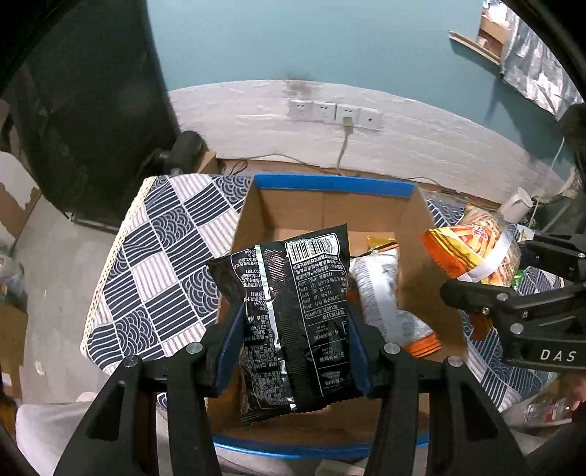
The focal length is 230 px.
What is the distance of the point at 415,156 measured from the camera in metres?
0.787

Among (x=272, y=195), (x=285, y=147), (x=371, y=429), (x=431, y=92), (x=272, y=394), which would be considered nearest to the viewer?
(x=272, y=394)

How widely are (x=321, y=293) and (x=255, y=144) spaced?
2.994 feet

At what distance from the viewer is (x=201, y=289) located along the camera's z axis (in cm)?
32.1

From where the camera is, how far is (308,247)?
126 millimetres

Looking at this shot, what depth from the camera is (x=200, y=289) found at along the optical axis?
32.0cm

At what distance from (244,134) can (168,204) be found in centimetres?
60.1

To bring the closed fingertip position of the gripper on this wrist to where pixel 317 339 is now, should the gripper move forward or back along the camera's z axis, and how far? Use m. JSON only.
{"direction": "back", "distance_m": 0.025}

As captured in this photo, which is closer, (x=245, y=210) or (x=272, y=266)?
(x=272, y=266)

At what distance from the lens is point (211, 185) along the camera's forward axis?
0.408m

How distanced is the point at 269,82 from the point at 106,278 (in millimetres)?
761

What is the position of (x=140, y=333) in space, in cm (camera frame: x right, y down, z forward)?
(-23.6, 13.5, 27.5)

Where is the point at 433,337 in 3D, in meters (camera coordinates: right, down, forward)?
(0.147, 0.093, 0.185)

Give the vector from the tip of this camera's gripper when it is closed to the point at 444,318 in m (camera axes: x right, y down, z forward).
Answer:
(0.162, 0.041, 0.058)

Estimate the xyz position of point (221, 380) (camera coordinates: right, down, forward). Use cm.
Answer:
(-2.6, 4.9, 6.8)

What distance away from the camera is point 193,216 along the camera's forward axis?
38.4 centimetres

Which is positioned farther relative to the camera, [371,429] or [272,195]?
[272,195]

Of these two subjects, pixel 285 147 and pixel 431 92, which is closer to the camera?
pixel 431 92

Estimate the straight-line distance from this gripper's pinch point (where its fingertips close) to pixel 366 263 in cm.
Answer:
14.7

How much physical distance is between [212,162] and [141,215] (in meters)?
0.614

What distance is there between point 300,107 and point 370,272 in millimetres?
716

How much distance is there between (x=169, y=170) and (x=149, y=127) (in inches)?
7.95

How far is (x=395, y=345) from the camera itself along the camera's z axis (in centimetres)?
7.6

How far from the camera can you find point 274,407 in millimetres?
97

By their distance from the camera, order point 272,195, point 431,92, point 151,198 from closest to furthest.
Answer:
point 272,195, point 151,198, point 431,92

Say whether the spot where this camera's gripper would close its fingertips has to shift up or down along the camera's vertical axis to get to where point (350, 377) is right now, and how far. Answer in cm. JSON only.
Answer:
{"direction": "down", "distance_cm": 3.2}

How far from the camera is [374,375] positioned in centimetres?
6.6
